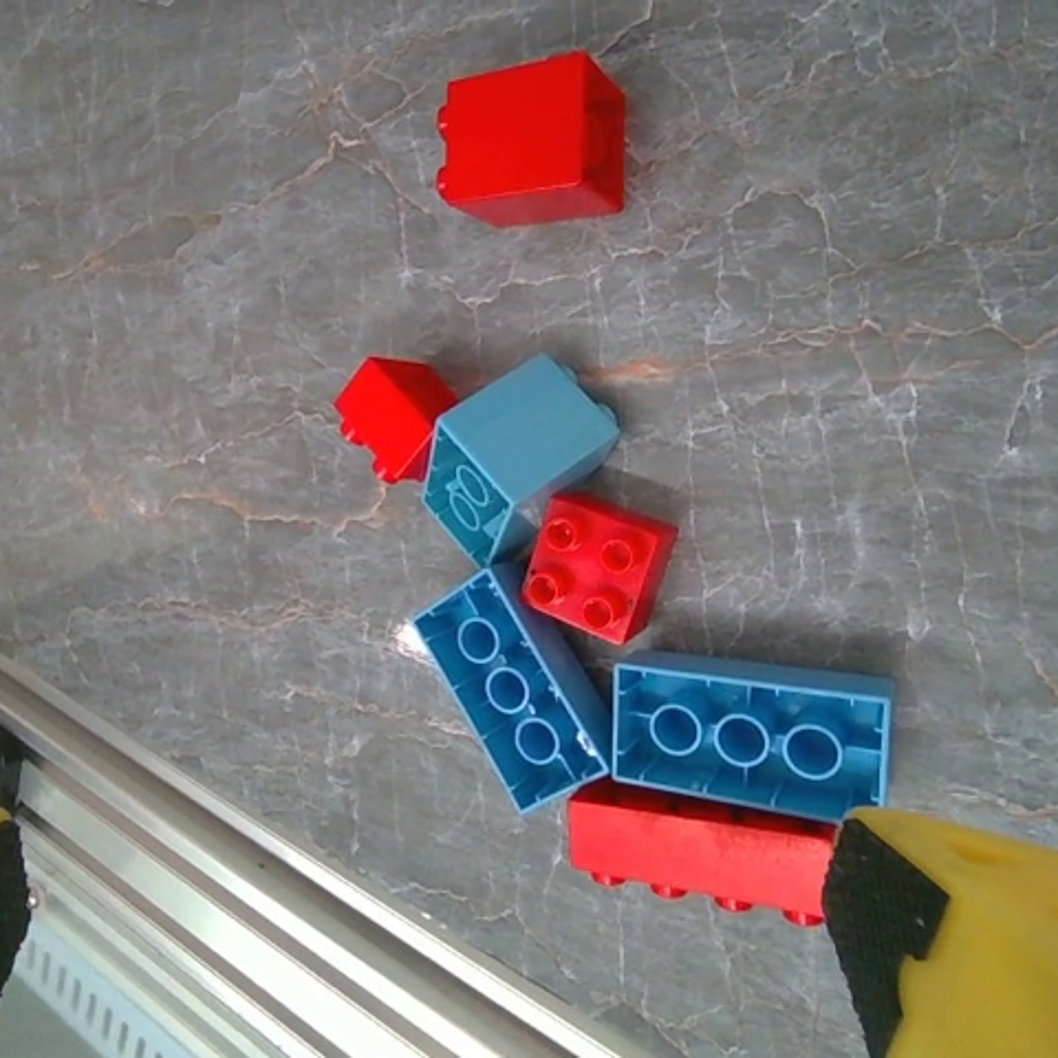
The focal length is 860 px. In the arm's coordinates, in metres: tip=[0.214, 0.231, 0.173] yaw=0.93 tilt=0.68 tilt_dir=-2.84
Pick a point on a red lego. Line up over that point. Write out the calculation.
Red lego: pixel (536, 148)
Where the gripper would land: (751, 616)
Offset right in the image: about -0.047 m
Offset up in the image: about 0.120 m
Image right, in the arm's axes = (cos(yaw), sin(yaw)) = (cos(0.93), sin(0.93)) = (0.598, 0.802)
Image up, in the arm's axes = (-sin(yaw), cos(yaw)) = (-0.802, 0.598)
Move = offset right * image right + offset up * image up = -0.047 * (0.598, 0.802) + 0.120 * (-0.802, 0.598) = (-0.124, 0.034) m
Target = tip + move = (0.214, 0.231) + (-0.124, 0.034) = (0.090, 0.265) m
Distance to move = sqrt((-0.124)^2 + 0.034^2) = 0.129 m
Lined up before moving (within 0.02 m)? 0.129 >= 0.02, so no
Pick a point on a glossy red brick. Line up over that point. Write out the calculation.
Glossy red brick: pixel (673, 843)
Where the gripper would land: (751, 616)
Offset right in the image: about -0.011 m
Offset up in the image: about -0.053 m
Image right, in the arm's axes = (cos(yaw), sin(yaw)) = (cos(0.93), sin(0.93)) = (0.598, 0.802)
Image up, in the arm's axes = (-sin(yaw), cos(yaw)) = (-0.802, 0.598)
Move = offset right * image right + offset up * image up = -0.011 * (0.598, 0.802) + (-0.053) * (-0.802, 0.598) = (0.036, -0.041) m
Target = tip + move = (0.214, 0.231) + (0.036, -0.041) = (0.250, 0.190) m
Distance to move = sqrt(0.036^2 + (-0.041)^2) = 0.055 m
Lined up before moving (within 0.02 m)? 0.055 >= 0.02, so no
